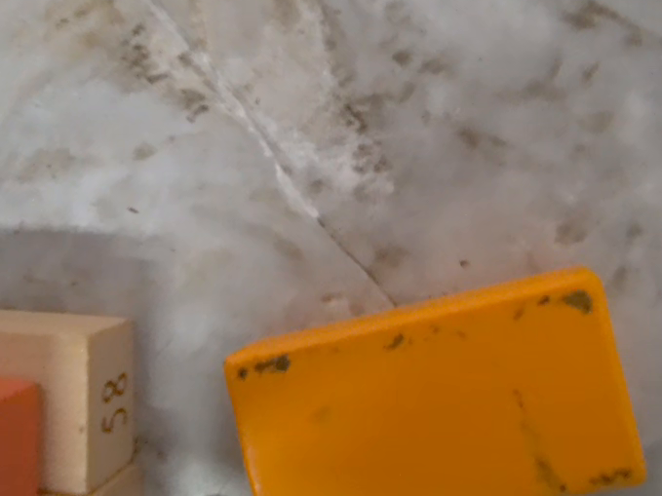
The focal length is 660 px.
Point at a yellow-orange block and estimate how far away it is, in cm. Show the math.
Position in the image: (435, 405)
Edges: (244, 459), (623, 372)
Size in pixels = √((623 - 244)² + (459 - 372)²) = 389 px
Real size ≈ 5.7 cm
Depth = focal length × real size / size in pixels = 660 × 5.7 / 389 = 9.7 cm
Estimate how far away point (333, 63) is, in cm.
11.1
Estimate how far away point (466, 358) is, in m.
0.095
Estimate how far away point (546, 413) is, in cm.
9.3
